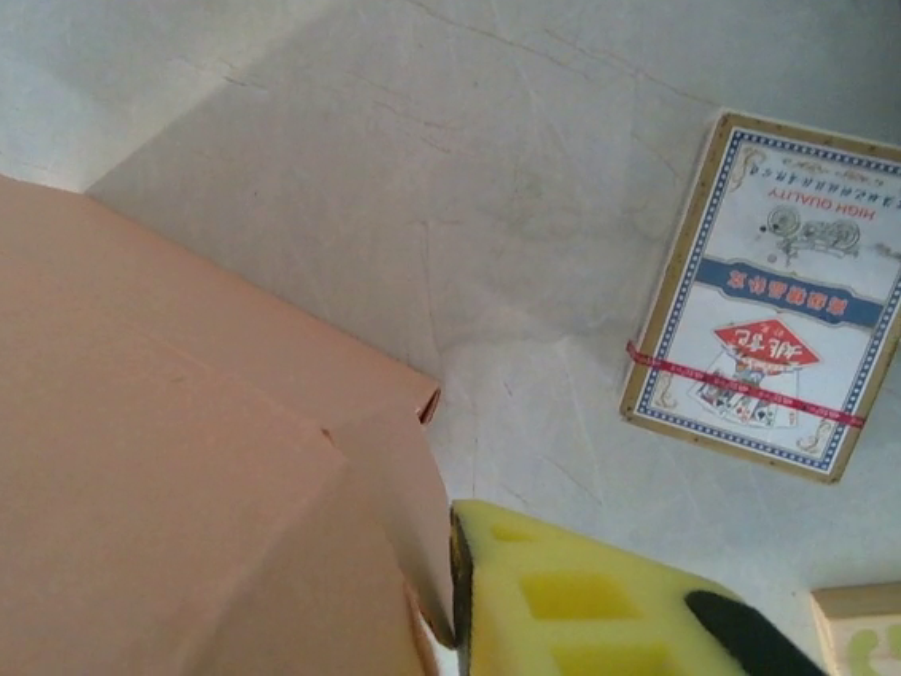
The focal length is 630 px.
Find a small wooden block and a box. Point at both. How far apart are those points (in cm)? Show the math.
Small wooden block: pixel (860, 619), depth ≈ 17.5 cm
Box: pixel (764, 349), depth ≈ 16.5 cm
Gap across the image ≈ 8.4 cm
Depth gap = 17.5 − 16.5 = 1.0 cm
Distance = √(gap across the image² + depth gap²) = √(8.4² + 1.0²) = 8.5 cm
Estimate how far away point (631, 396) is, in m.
0.175
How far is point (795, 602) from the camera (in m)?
0.191
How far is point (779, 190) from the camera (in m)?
0.159
